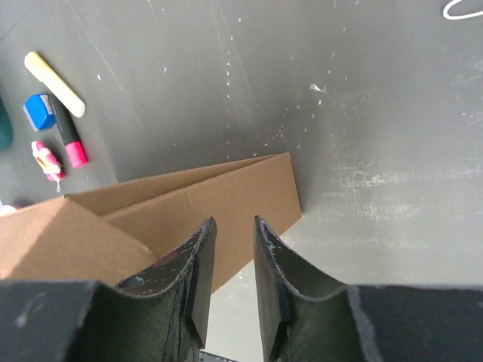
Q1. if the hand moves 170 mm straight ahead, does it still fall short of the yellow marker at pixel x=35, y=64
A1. Yes

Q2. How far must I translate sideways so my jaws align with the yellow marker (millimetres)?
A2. Left by 273 mm

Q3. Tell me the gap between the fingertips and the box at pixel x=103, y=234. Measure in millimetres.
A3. 62 mm

